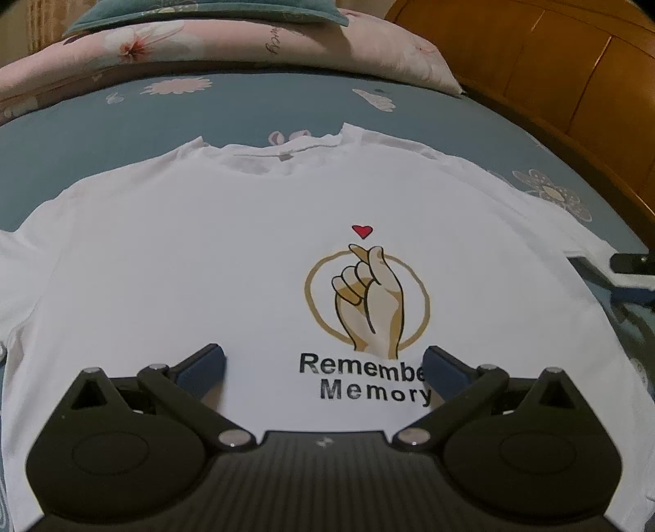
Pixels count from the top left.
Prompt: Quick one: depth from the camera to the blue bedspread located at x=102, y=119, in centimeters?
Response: 33.9 cm.

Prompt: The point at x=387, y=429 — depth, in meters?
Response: 0.125 m.

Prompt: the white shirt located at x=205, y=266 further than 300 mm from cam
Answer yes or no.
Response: No.

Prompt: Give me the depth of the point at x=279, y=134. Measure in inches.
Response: 12.9 in.

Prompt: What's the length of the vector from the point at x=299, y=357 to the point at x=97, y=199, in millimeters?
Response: 216 mm.

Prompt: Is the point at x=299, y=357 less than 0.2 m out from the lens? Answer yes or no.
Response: Yes.

